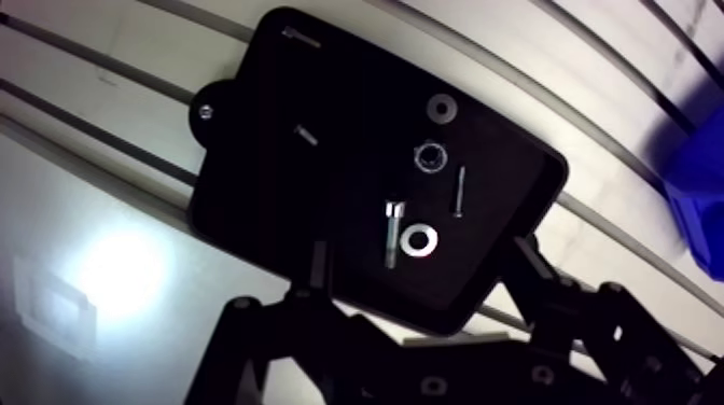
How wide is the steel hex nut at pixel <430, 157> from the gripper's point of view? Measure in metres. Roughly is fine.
0.02 m
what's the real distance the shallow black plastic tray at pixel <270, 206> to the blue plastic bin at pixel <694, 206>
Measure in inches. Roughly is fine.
11 in
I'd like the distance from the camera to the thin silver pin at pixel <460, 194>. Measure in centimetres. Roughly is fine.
24 cm
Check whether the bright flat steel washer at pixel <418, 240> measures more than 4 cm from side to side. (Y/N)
N
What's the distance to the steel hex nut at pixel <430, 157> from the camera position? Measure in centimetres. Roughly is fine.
24 cm
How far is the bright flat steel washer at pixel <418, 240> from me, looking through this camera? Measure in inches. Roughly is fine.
10 in
